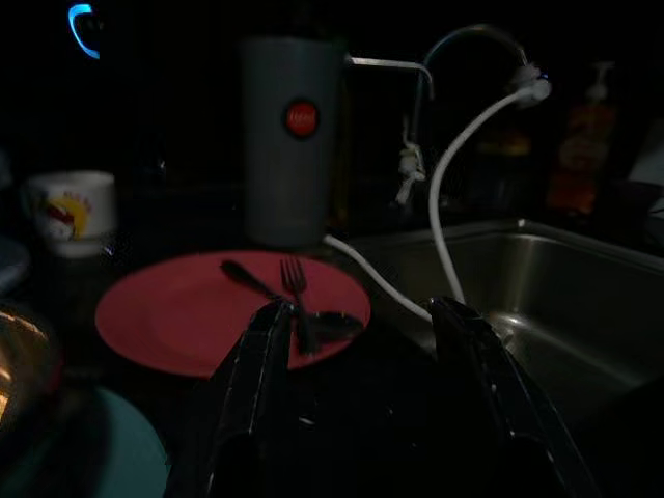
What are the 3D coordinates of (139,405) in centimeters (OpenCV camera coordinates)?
(-11.7, 9.5, 25.0)

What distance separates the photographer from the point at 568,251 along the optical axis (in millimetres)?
708

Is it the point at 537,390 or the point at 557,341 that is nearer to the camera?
the point at 537,390

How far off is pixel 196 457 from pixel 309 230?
0.49 metres

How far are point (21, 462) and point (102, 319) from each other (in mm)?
173

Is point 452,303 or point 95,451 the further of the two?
point 95,451

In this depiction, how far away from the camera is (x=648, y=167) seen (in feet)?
2.89

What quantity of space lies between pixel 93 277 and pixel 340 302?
0.25 meters

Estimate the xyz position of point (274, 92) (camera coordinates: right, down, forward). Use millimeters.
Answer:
(-70, -175, 480)

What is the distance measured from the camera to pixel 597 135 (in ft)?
2.55

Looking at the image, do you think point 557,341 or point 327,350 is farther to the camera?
point 557,341

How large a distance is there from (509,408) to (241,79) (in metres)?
0.51

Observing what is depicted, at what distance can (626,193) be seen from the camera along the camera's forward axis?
0.81 meters

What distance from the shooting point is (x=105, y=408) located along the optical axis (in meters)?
0.23

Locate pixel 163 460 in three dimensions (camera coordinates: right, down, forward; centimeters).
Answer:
(-8.1, 10.2, 19.7)

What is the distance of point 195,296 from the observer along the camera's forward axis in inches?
15.27

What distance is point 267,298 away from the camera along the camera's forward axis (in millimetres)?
395

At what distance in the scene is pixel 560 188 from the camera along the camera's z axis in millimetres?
829

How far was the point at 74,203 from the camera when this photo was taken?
447 millimetres

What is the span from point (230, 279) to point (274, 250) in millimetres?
123

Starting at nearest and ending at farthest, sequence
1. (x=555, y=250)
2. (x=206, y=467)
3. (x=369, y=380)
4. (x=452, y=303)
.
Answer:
(x=206, y=467), (x=452, y=303), (x=369, y=380), (x=555, y=250)

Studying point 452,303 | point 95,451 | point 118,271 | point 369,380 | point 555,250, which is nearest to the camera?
point 452,303

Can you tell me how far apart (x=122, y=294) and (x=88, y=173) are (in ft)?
0.76
